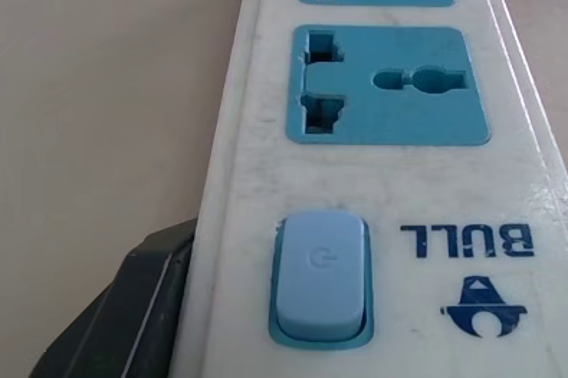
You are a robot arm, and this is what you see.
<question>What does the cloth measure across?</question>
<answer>No cloth visible.</answer>
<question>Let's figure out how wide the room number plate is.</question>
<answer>Not visible.</answer>
